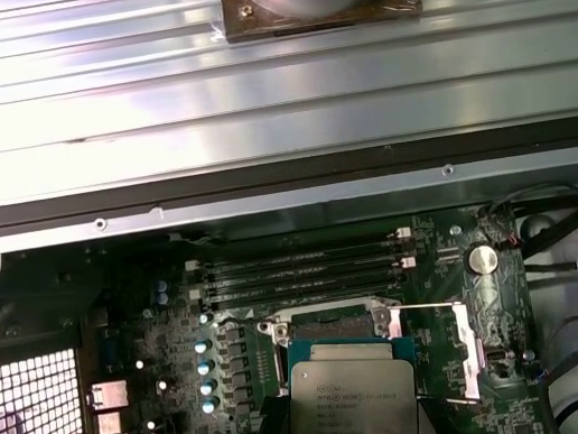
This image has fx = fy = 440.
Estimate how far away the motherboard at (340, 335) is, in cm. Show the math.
Real span ≈ 30.7 cm
Edge pixels: (96, 336), (534, 335)
Span in the image = √((534 − 96)² + (336 − 335)²) = 438 px
Depth = focal length × real span ÷ span in the image = 440 × 30.7 ÷ 438 = 30.8 cm
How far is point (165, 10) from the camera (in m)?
0.349
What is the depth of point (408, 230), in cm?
30.2
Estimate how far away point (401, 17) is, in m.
0.341
